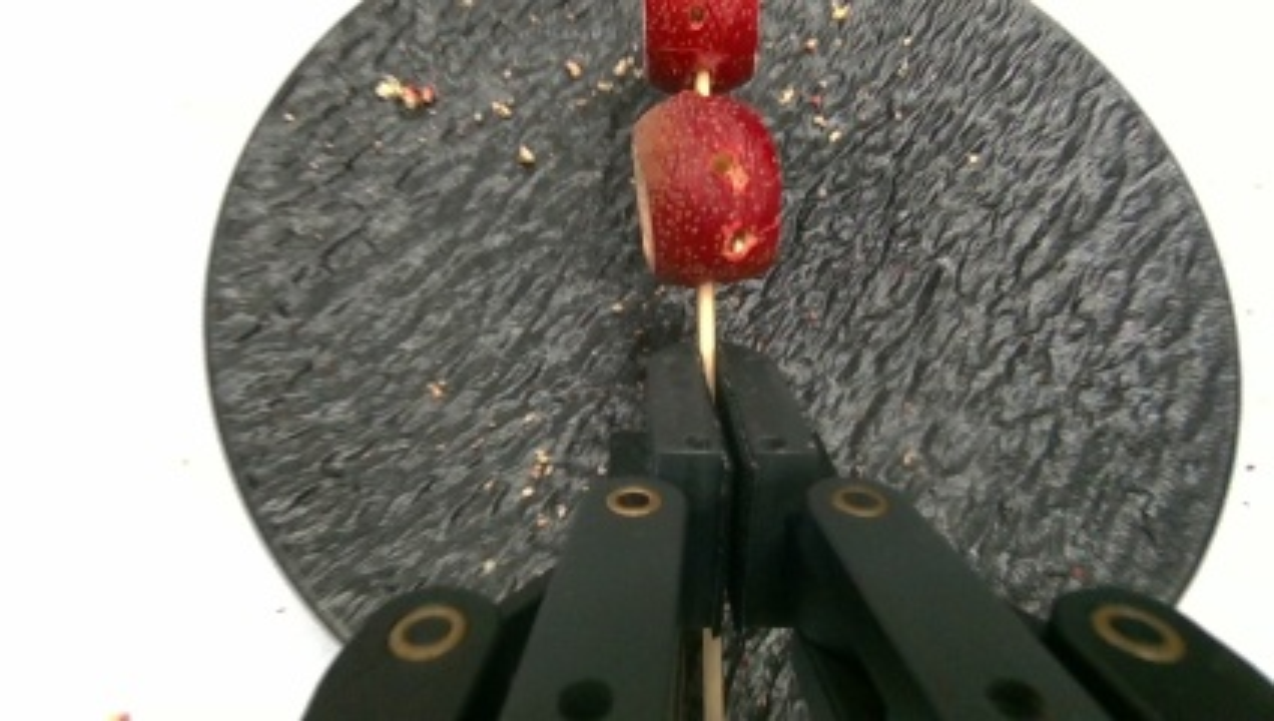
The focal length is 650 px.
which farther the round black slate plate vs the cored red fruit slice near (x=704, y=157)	the round black slate plate
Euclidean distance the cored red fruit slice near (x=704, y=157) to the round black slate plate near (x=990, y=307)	9 centimetres
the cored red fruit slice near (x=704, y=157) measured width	2 centimetres
